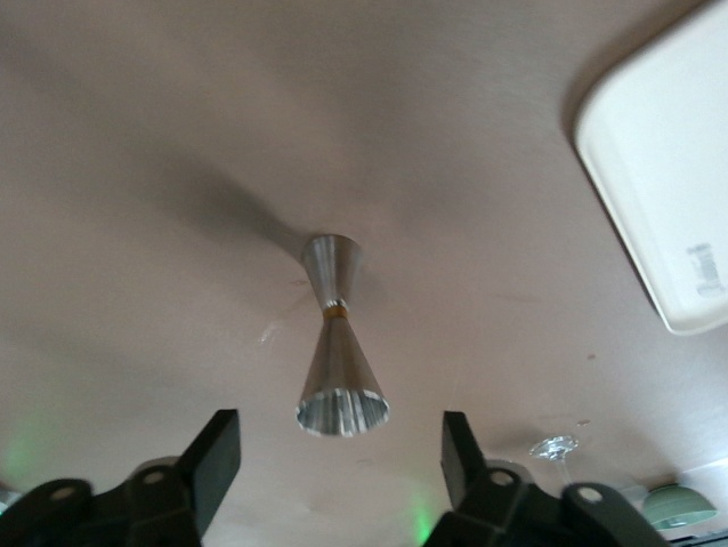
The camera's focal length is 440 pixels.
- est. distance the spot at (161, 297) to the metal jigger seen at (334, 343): 14 cm
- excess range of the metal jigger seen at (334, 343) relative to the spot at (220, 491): 11 cm
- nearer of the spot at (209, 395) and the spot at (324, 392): the spot at (324, 392)
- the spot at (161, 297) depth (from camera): 31 cm
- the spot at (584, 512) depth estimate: 9 cm
